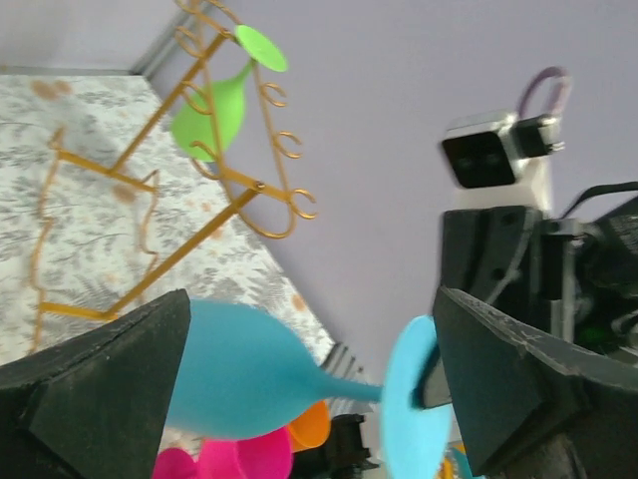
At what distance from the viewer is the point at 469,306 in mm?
118

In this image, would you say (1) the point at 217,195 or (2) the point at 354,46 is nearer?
(2) the point at 354,46

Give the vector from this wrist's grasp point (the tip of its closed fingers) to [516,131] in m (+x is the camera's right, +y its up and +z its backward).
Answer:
(0.117, 0.083, -0.098)

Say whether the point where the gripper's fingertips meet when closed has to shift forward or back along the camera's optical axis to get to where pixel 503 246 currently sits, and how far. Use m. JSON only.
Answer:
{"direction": "forward", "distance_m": 0.081}

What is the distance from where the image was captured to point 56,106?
0.685 meters

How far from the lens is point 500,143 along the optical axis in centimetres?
24.8

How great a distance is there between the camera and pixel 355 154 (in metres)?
0.829

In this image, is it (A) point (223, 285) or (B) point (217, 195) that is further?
(B) point (217, 195)

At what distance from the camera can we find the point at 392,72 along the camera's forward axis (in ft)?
2.486

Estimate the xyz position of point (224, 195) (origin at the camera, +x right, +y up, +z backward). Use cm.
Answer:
(-20.0, 9.4, -91.3)

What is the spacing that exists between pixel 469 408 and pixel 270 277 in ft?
2.603

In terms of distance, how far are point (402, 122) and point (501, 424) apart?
29.06 inches

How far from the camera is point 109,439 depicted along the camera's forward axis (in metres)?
0.091

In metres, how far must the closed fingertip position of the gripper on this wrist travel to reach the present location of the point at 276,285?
0.755

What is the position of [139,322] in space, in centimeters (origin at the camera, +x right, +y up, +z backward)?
(-4.5, -2.1, -10.7)

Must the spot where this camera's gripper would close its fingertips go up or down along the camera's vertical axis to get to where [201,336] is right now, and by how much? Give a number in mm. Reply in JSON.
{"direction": "down", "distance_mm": 32}

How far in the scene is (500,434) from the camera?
9.5cm

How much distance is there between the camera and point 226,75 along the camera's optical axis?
86.7 centimetres

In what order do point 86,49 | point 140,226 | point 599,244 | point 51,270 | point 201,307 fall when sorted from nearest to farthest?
point 201,307 < point 599,244 < point 51,270 < point 140,226 < point 86,49

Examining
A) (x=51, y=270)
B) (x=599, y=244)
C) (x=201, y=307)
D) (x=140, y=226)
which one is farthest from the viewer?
(x=140, y=226)

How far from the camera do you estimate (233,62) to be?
33.55 inches

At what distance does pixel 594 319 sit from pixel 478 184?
14.5cm

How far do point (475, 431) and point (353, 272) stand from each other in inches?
31.59

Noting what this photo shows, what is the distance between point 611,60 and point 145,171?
77.5cm

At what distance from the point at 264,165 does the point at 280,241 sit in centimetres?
17.0

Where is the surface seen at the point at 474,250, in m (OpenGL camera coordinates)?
(0.088, -0.007, -0.243)
